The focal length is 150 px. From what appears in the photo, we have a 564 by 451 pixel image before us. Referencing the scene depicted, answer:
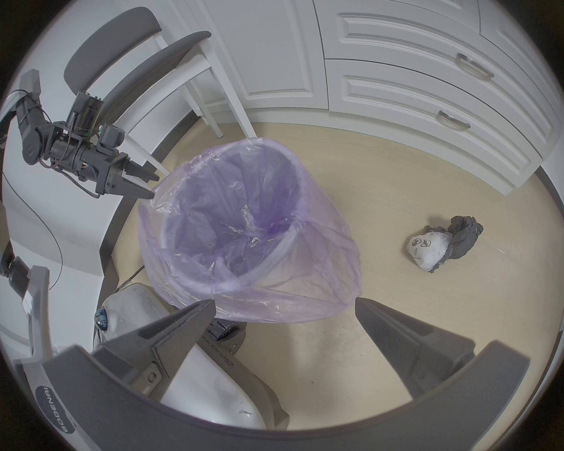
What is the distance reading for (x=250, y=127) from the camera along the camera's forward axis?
1.363 ft

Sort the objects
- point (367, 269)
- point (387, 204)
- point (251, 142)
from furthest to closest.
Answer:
point (387, 204) > point (367, 269) > point (251, 142)

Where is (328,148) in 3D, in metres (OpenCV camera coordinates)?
(0.163, -0.273, 0.488)

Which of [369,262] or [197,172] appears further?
[369,262]

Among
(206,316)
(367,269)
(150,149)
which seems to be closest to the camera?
(206,316)

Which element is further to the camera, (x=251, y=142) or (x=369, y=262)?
(x=369, y=262)

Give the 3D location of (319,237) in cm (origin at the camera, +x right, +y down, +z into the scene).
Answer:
(3.8, 1.1, 15.3)

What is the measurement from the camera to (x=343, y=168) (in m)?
0.44

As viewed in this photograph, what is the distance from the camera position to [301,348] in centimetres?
29.0

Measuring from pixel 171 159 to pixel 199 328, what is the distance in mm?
1083

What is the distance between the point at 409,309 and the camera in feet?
0.85

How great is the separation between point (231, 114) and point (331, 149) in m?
0.57

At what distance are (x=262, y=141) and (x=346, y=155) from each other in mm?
364

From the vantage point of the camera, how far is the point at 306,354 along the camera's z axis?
0.28 metres

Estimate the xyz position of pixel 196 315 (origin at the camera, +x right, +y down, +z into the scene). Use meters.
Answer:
(-0.046, 0.048, 0.068)

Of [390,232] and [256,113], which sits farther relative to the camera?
[256,113]

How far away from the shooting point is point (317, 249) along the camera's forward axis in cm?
15.7

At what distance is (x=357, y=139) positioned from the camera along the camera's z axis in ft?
1.55

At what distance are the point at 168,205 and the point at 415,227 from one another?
1.780 feet

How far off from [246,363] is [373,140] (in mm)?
792

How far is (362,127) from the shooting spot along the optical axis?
1.475 ft

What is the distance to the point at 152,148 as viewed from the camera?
73.4 cm

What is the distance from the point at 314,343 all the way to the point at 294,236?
0.982ft
